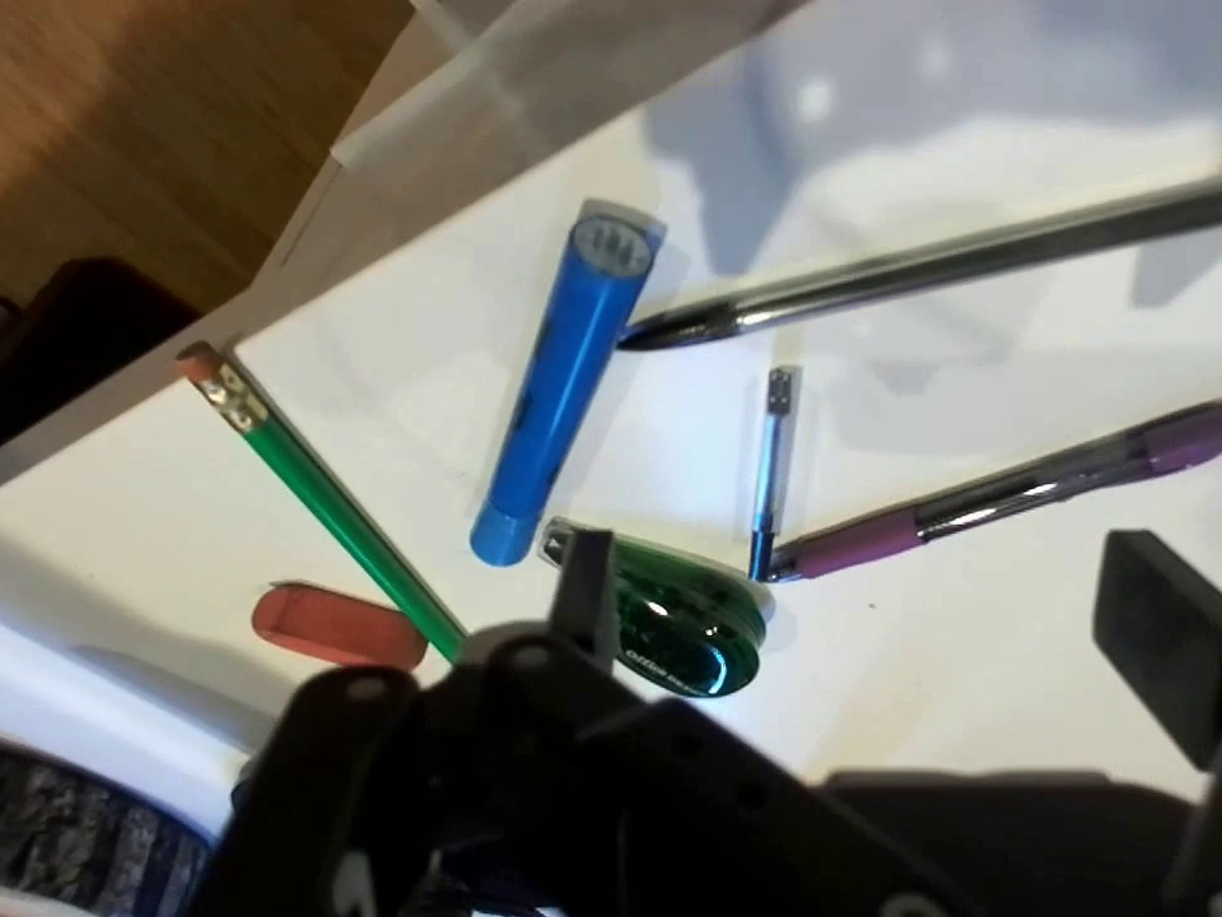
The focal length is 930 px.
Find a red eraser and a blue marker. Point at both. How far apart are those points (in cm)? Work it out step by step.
Red eraser: at (334, 625), depth ≈ 32.0 cm
Blue marker: at (556, 394), depth ≈ 21.6 cm
Offset in the image plane ≈ 11.5 cm
Depth offset = 32.0 - 21.6 = 10.4 cm
Distance = √(offset in the image plane² + depth offset²) = √(11.5² + 10.4²) = 15.5 cm
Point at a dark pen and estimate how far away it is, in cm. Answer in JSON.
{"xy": [983, 255], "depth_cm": 18.5}
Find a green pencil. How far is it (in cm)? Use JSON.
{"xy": [354, 522], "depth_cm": 28.2}
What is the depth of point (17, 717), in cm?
45.5
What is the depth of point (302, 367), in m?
0.238
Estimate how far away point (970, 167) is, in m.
0.175
